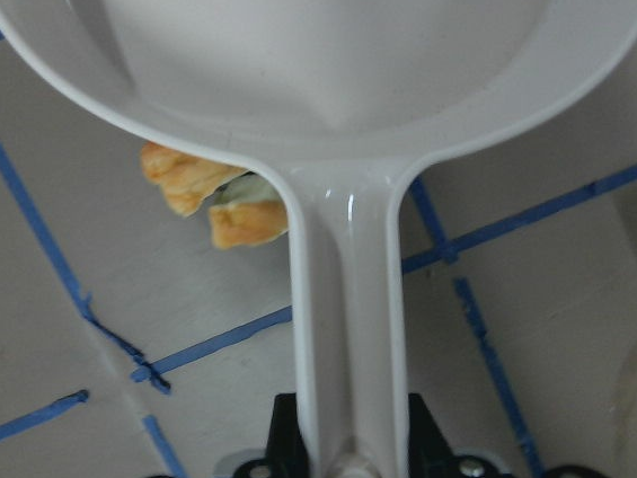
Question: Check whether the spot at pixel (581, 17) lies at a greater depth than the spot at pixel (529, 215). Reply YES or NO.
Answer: NO

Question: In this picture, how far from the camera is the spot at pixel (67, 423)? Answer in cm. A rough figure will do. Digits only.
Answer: 38

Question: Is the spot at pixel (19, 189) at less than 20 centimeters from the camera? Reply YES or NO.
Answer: NO

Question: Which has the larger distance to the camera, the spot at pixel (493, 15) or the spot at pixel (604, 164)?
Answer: spot at pixel (604, 164)

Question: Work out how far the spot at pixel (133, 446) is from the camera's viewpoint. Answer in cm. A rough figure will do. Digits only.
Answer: 39

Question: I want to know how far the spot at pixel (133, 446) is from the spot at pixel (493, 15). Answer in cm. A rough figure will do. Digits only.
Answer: 37

